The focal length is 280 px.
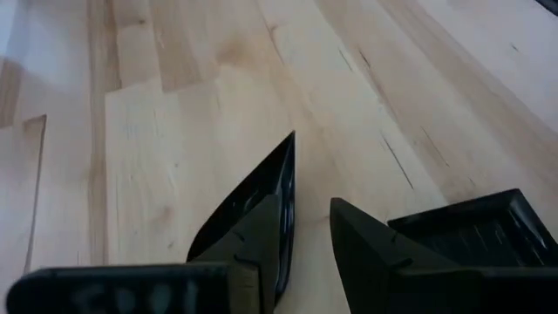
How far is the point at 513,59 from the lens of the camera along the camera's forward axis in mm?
188

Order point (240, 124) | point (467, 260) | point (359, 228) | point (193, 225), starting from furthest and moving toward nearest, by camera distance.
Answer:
point (240, 124) > point (193, 225) > point (467, 260) > point (359, 228)

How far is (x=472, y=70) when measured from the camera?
18.7cm

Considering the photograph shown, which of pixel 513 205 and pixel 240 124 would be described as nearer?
pixel 513 205

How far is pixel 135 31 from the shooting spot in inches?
9.65

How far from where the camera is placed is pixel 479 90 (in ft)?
0.59

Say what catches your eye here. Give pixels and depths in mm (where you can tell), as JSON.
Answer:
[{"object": "square plate", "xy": [475, 228], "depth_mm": 132}, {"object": "leaf-shaped plate", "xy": [262, 187]}]

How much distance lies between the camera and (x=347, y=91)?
189 mm

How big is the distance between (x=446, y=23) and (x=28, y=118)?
1.057 ft

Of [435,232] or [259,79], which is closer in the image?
[435,232]

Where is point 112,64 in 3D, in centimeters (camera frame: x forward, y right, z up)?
(22.7, -13.7, 7.7)

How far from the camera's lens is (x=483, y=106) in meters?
0.17

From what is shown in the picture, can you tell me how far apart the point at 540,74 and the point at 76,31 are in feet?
1.21

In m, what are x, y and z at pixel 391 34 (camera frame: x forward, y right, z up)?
(0.210, 0.082, 0.094)

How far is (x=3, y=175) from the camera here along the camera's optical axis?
7.37 inches

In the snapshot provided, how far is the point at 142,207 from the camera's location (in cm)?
16.5

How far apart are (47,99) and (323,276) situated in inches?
9.47

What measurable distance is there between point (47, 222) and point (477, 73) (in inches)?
11.29
